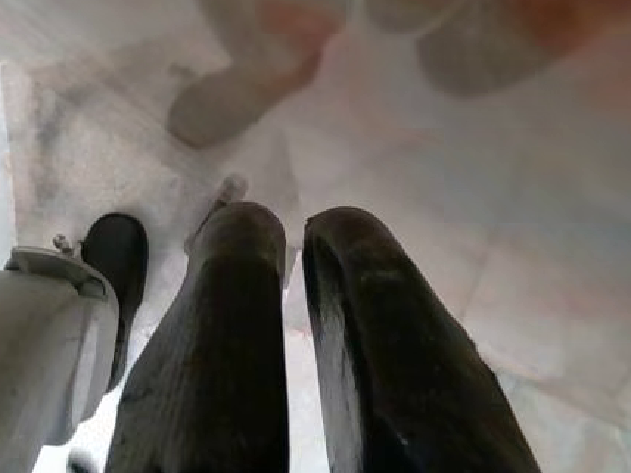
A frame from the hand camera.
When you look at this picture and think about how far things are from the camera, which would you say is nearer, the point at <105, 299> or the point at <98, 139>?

The point at <105, 299>

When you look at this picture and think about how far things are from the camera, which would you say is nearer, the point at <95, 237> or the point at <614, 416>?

The point at <95, 237>

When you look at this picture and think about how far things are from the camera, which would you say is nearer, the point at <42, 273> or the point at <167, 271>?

The point at <42, 273>

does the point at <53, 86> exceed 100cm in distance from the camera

No

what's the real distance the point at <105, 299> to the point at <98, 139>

About 29.6cm

